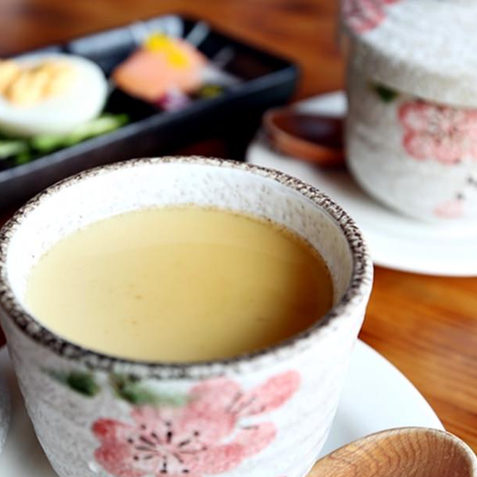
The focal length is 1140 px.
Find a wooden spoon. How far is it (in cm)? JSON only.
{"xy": [306, 136], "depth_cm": 39.7}
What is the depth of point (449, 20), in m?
0.326
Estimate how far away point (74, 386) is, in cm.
23.4
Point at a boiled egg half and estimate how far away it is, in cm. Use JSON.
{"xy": [39, 95], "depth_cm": 44.9}
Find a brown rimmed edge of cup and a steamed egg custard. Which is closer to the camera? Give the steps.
Brown rimmed edge of cup: pixel (201, 367), depth ≈ 22.7 cm
Steamed egg custard: pixel (179, 285), depth ≈ 26.9 cm
Comparison: 22.7 < 26.9
Closer to the camera: brown rimmed edge of cup
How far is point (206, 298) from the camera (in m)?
0.265
